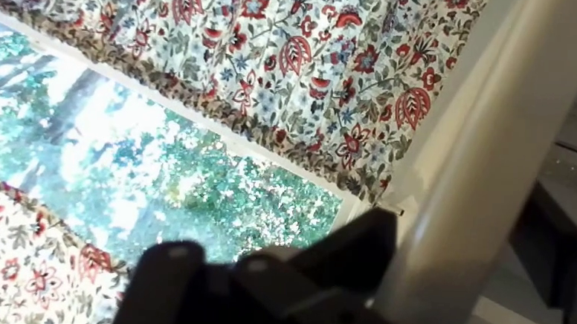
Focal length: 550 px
What's the distance from my viewpoint to the point at (x=198, y=154)? Round it. Don't use digits.
=> Eighty-eight centimetres.
Estimate the true distance between the point at (x=198, y=154) and the point at (x=271, y=113). Round it. Don't use digits.
=> Fifteen centimetres.
Between the point at (x=505, y=103) and the point at (x=242, y=75), which is at greater depth?
=> The point at (x=242, y=75).
Taking depth into account, what's the distance between the point at (x=242, y=75) and the point at (x=505, y=103)? Round it. Don't use digits.
=> Seventy-five centimetres.
Give me the range from the camera to the point at (x=89, y=91). Round it. Don't use digits.
=> Ninety-five centimetres.
